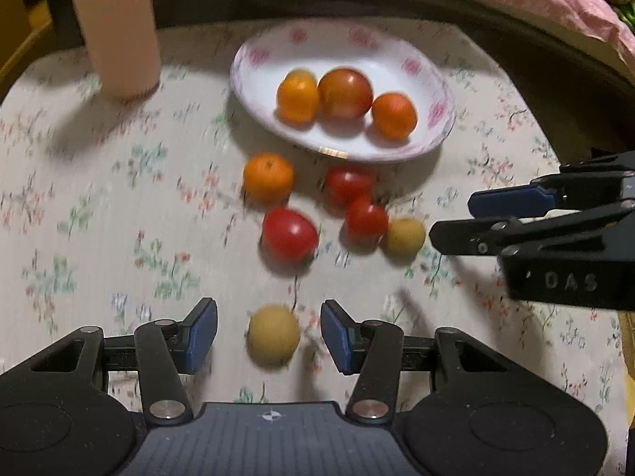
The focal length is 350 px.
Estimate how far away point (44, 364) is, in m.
0.068
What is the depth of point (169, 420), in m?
0.057
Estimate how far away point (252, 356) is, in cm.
18.1
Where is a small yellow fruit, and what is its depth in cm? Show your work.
Location: (273, 340)
Edges: (245, 337), (300, 337)
Span in pixels = 300 - 245 = 55 px
True span: about 2.9 cm
Depth = focal length * true span / span in pixels = 350 * 2.9 / 55 = 18.5 cm
